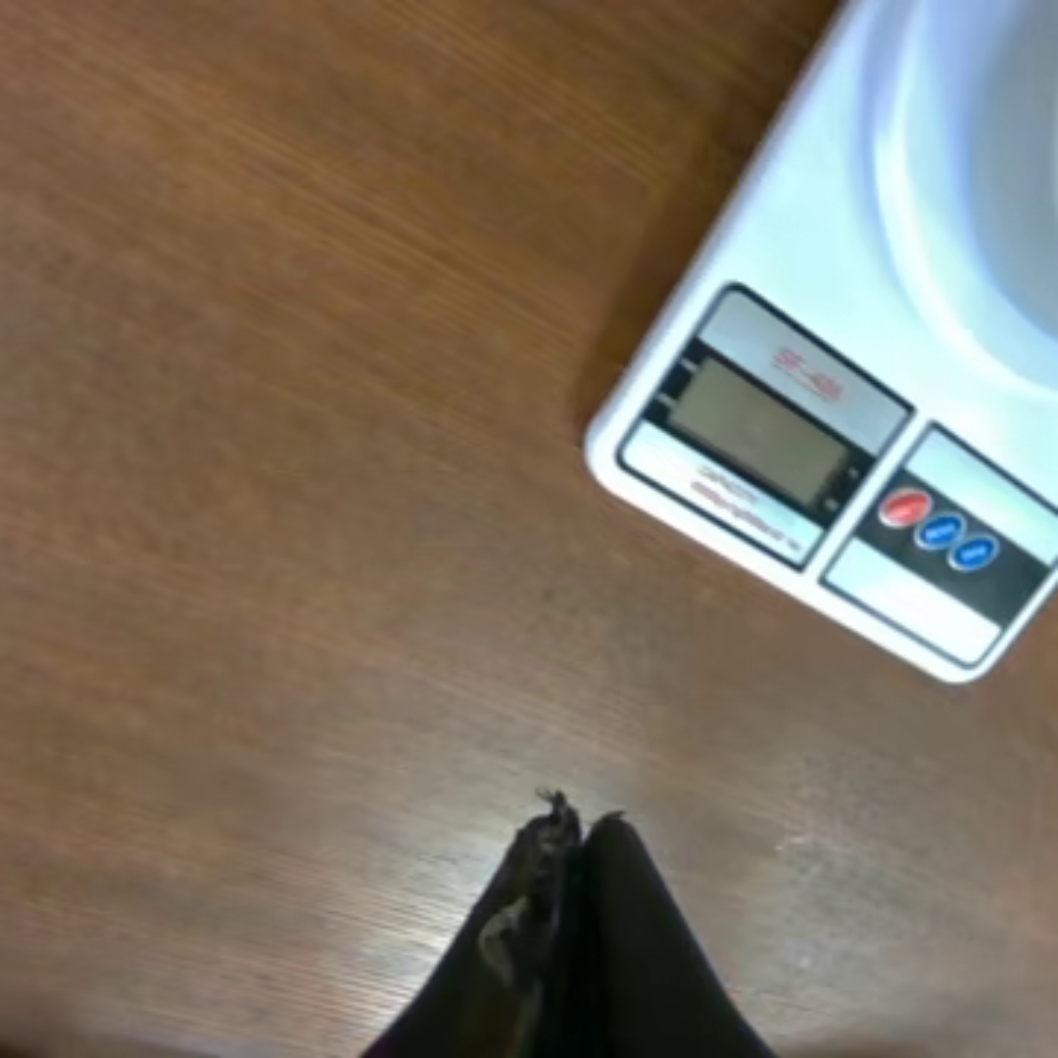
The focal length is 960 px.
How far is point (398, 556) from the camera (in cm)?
25.5
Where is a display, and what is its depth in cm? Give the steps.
Pixel: (730, 412)
Edges: (739, 464), (778, 401)
Size in the image = √((778 - 739)² + (464 - 401)²) = 74 px
Physical size ≈ 1.9 cm
Depth = focal length × physical size / size in the image = 960 × 1.9 / 74 = 24.6 cm
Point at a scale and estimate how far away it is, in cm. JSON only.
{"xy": [894, 454], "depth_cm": 26.7}
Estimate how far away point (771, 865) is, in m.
0.316
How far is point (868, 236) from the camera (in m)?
0.244
